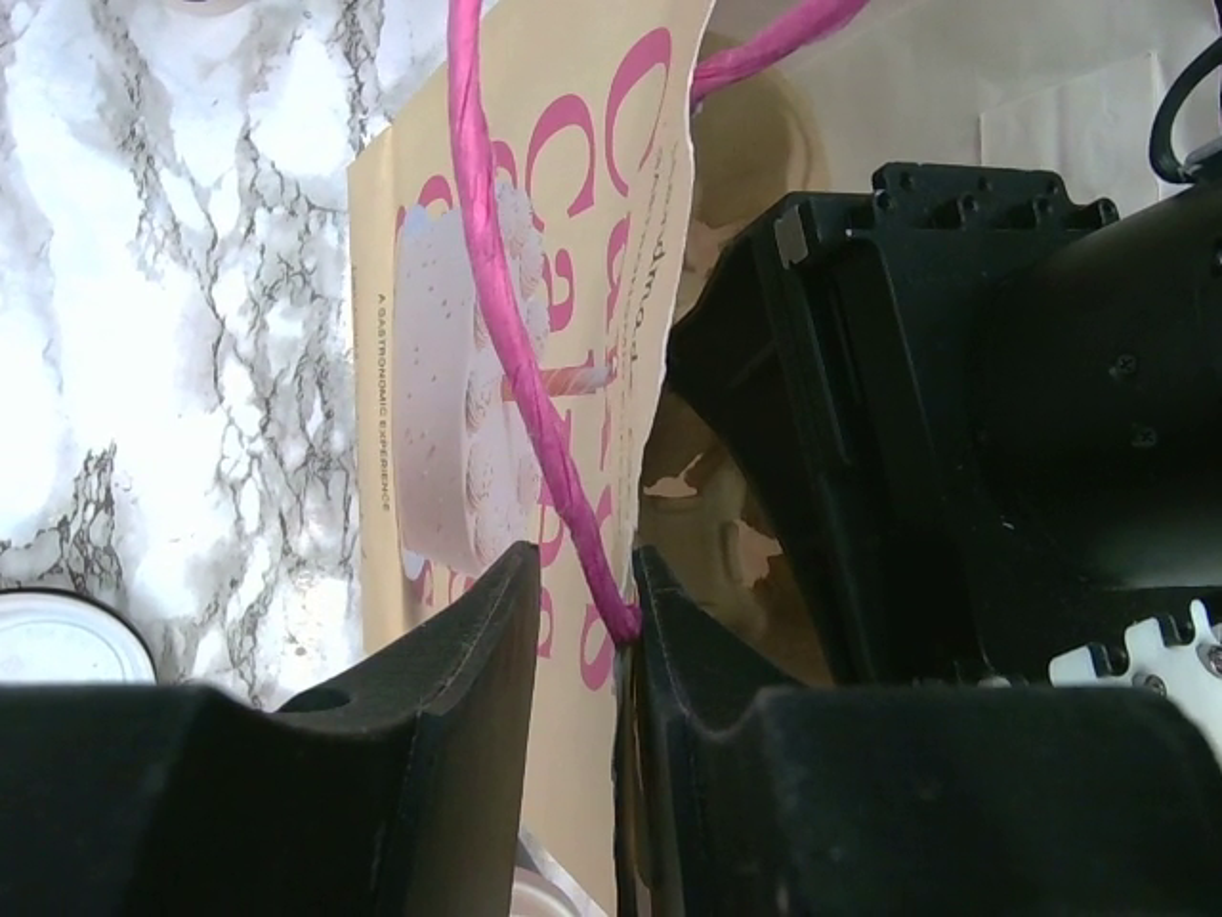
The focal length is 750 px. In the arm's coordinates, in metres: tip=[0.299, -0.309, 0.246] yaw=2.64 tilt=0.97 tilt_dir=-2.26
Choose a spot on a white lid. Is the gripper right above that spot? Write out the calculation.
White lid: pixel (58, 639)
Where the gripper would land: (584, 561)
Error right in the picture ≈ -0.169 m
Error up in the picture ≈ -0.039 m
Picture right, in the arm's axes = (cos(yaw), sin(yaw)) = (cos(2.64), sin(2.64)) = (-0.877, 0.481)
Picture up, in the arm's axes = (-sin(yaw), cos(yaw)) = (-0.481, -0.877)
Move = error right × picture right + error up × picture up = -0.169 × (-0.877, 0.481) + (-0.039) × (-0.481, -0.877) = (0.167, -0.047) m
Goal = tip + move = (0.299, -0.309) + (0.167, -0.047) = (0.466, -0.356) m
Distance to move = √(0.167² + (-0.047)²) = 0.173 m
Lined up (within 0.02 m)? 0.173 ≥ 0.02, so no
